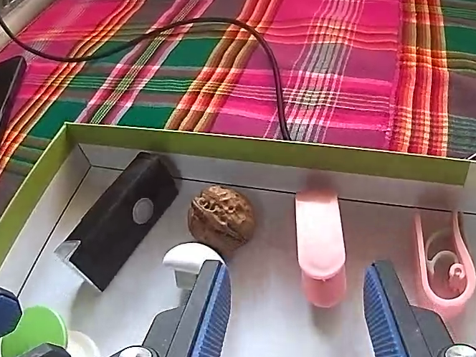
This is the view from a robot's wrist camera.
Measuring each object's horizontal distance from the right edge of the image, which is farther, the green dome or the walnut? the green dome
Pushing the pink clip over toward the green dome: left or right, camera view? left
Were this image turned on its side counterclockwise, would the walnut be shown above or below the black torch? above
If this photo were cut into a left photo and a right photo, which one, left or right, would the black torch mostly fit into? left
If you slide a card upward over the picture from the bottom, which of the black torch or the green dome disappears later? the black torch
If the camera pans right, will the pink clip drift toward the middle of the frame? yes
